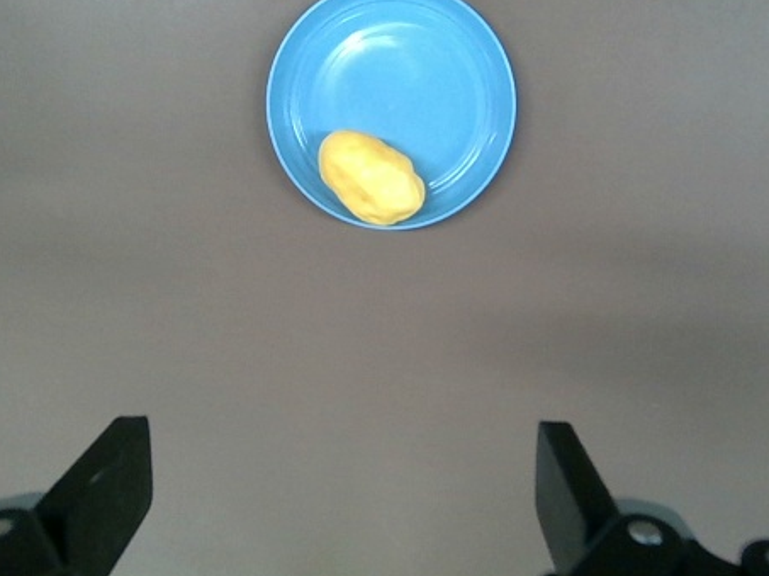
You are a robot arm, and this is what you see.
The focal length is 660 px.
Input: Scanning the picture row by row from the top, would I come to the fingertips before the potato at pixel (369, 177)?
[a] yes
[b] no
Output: [b]
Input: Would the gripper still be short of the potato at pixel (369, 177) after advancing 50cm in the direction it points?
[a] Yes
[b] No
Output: [b]
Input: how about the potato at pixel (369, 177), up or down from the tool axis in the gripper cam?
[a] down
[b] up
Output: [b]
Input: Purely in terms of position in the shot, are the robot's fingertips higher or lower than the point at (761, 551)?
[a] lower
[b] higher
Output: [b]
